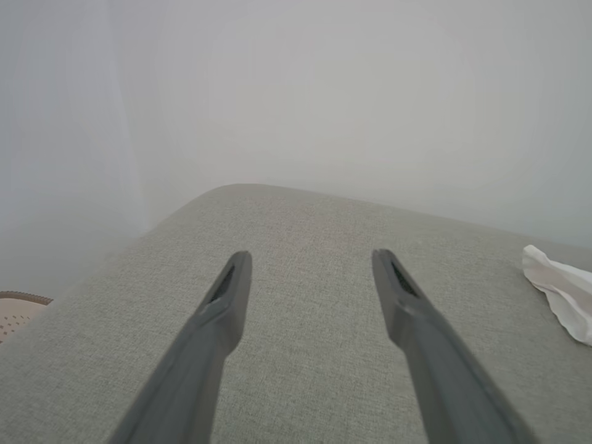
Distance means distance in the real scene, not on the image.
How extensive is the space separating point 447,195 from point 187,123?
529 mm

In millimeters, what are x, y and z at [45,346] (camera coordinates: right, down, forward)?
(-193, 96, 236)

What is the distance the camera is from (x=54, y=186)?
56.5 cm

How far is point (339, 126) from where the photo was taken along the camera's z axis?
0.538m

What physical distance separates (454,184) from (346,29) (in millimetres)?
336

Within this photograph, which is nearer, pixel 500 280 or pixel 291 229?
pixel 500 280

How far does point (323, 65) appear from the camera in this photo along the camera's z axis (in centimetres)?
48.8

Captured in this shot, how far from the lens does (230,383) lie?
0.211 m

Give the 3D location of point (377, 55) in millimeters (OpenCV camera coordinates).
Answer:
(129, -268, 466)

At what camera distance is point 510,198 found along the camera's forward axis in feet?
1.798

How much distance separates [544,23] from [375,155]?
31.9 centimetres

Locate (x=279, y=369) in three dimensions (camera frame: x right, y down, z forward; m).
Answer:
(-0.012, 0.105, 0.216)

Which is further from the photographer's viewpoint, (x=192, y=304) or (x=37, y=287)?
(x=37, y=287)

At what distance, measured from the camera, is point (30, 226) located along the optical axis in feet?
1.801

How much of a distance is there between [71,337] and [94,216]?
1.653ft

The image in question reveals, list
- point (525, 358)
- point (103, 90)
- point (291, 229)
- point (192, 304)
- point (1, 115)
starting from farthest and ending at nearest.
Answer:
1. point (103, 90)
2. point (1, 115)
3. point (291, 229)
4. point (192, 304)
5. point (525, 358)

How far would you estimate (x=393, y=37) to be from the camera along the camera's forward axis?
44.8cm

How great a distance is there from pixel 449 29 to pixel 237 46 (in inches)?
13.35

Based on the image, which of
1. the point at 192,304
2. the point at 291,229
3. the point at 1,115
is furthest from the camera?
the point at 1,115

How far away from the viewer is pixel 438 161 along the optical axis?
1.769 ft

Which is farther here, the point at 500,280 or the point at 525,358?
the point at 500,280

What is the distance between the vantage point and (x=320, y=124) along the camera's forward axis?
54.2 cm

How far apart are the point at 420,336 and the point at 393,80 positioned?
19.86 inches
